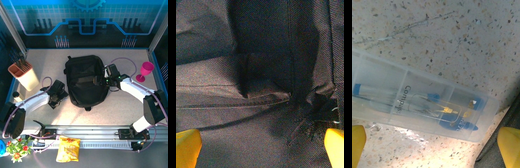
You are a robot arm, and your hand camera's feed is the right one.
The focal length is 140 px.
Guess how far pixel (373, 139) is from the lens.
About 107 mm from the camera.
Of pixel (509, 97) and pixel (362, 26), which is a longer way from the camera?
Pixel (509, 97), by depth.
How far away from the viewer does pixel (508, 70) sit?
The camera is 125 mm from pixel (508, 70).
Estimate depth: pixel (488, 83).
Maybe 122 mm.
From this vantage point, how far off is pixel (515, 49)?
That's 120 mm.
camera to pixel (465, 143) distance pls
Somewhere near 135 mm.
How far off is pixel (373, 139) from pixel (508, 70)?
Just about 129 mm.
